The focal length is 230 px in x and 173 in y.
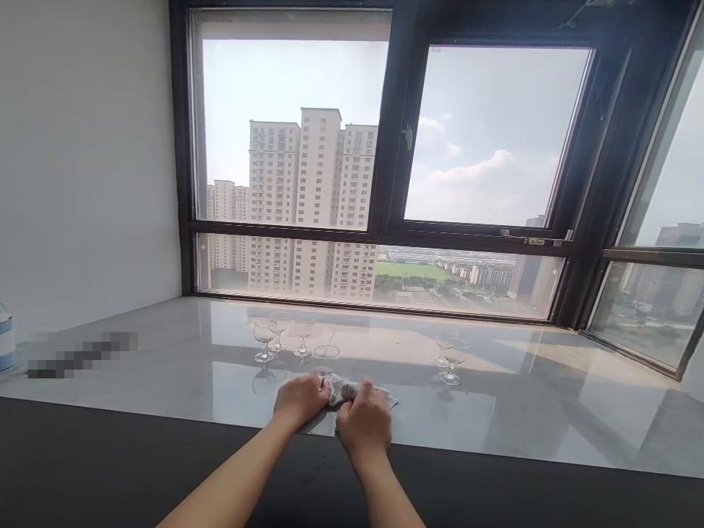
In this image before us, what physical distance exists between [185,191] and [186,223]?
0.183 meters

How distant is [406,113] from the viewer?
2.814 ft

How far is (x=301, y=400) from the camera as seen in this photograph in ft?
1.379

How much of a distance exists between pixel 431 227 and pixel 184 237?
121.5cm

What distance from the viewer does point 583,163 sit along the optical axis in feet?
2.762

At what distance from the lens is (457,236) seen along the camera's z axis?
1189 millimetres

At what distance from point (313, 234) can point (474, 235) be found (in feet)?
2.841

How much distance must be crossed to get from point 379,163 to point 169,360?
1.088m

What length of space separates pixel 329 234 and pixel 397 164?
54.5 cm

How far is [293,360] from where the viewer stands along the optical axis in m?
0.682

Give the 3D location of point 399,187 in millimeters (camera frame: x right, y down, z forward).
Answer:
(202, -429, 950)

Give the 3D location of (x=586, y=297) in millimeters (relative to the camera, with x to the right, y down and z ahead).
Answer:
(996, 190, 920)

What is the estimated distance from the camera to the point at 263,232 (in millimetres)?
1359

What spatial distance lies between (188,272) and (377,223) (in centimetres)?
98.7

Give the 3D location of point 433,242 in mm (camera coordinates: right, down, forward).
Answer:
(435, -150, 1195)

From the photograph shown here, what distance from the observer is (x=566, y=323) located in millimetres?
961

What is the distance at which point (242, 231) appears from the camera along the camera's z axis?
55.06 inches

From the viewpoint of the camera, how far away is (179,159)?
98.5 cm
